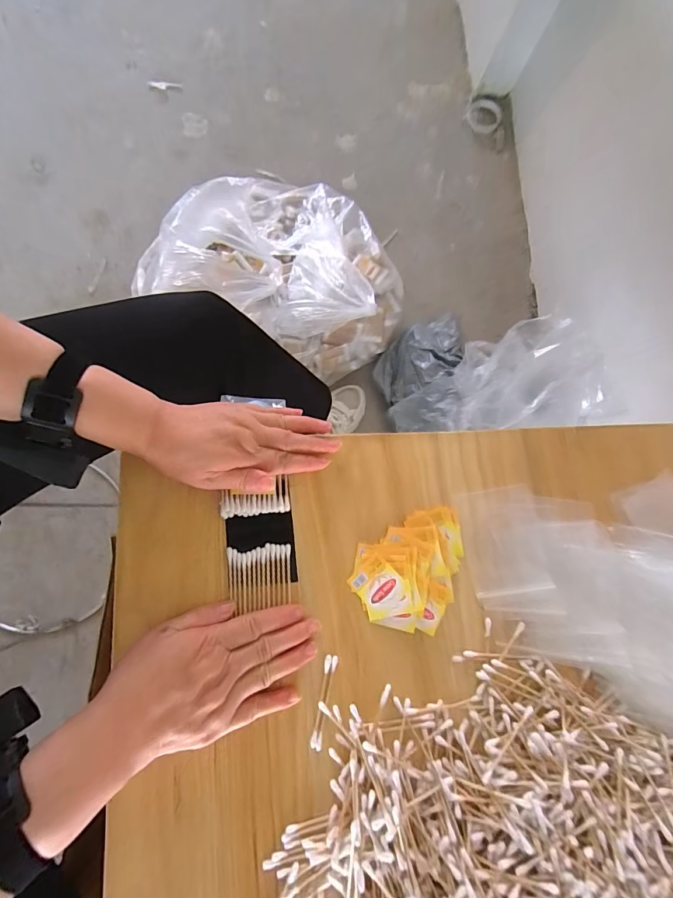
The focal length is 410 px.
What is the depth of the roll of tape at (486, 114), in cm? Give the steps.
Endpoints: (483, 96), (483, 136)
Actual span ≈ 11.2 cm
Apparent span = 136 - 96 = 40 px
Distance from the camera = focal length * actual span / apparent span = 410 * 11.2 / 40 = 114.8 cm
